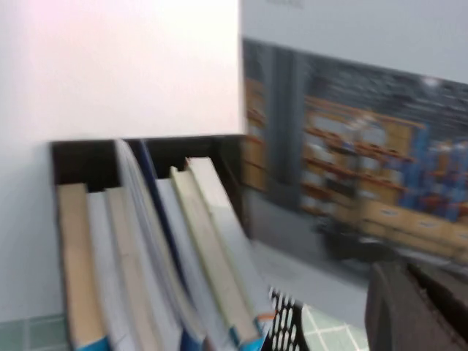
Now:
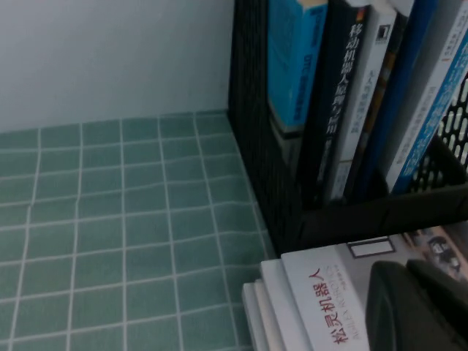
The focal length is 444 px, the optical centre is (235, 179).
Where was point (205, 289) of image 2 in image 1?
out of view
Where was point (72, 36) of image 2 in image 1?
out of view
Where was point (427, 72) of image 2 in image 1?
out of view
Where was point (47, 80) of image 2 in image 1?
out of view
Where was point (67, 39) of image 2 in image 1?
out of view
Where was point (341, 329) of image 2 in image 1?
out of view
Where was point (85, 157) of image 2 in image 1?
out of view
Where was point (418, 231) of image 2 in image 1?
out of view
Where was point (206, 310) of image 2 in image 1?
out of view
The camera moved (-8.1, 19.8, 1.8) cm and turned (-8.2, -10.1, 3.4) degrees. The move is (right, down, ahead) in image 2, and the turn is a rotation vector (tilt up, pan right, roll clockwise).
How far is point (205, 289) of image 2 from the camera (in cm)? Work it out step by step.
Match in image 1: out of view, so can't triangulate
Estimated depth ≈ 44.5 cm
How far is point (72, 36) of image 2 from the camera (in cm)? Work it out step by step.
Match in image 1: out of view, so can't triangulate
Estimated depth ≈ 52.1 cm
